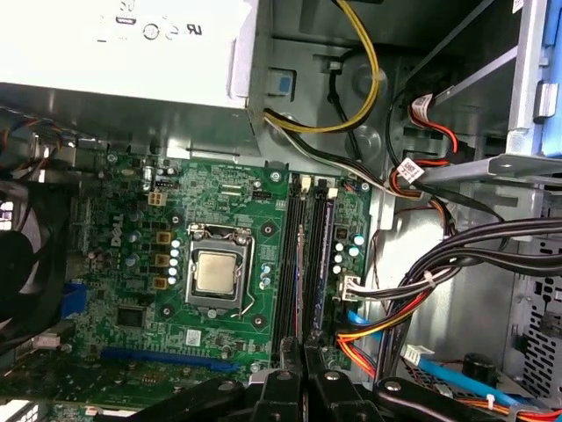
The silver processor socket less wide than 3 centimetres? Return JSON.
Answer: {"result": false}
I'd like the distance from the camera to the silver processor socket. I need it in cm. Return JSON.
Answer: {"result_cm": 28}
